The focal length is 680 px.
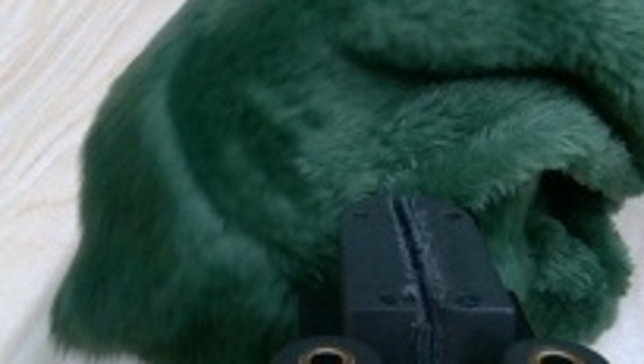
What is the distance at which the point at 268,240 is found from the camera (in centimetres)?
9.8

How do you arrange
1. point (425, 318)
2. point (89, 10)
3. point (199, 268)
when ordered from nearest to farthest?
point (425, 318) → point (199, 268) → point (89, 10)

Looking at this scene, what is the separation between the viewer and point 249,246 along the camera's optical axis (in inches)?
3.86

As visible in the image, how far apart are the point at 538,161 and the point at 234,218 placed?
0.044m

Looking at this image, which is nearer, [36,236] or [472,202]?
[472,202]

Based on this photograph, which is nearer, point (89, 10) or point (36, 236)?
point (36, 236)

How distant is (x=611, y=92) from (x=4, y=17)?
0.218 metres

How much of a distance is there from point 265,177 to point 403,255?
0.024 metres

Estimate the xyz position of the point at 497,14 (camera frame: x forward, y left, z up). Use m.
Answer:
(0.093, -0.024, 0.023)

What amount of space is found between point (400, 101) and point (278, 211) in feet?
0.078

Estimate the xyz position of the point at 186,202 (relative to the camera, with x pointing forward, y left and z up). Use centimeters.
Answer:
(9.8, 1.9, -0.3)

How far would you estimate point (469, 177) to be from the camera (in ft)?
0.319

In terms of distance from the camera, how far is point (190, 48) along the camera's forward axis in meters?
0.102

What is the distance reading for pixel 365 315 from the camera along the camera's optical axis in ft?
0.252

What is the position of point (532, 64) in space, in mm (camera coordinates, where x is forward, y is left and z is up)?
(94, -29, 16)

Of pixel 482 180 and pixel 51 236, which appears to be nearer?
pixel 482 180

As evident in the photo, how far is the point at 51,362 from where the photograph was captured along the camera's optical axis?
0.167 meters

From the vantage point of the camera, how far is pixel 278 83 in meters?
0.097

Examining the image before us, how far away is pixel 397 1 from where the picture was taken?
9.4cm

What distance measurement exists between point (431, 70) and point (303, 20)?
1.9 cm

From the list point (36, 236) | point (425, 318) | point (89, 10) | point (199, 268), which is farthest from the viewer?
point (89, 10)

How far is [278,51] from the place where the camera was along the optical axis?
0.318 ft

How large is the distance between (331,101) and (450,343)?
0.039 m
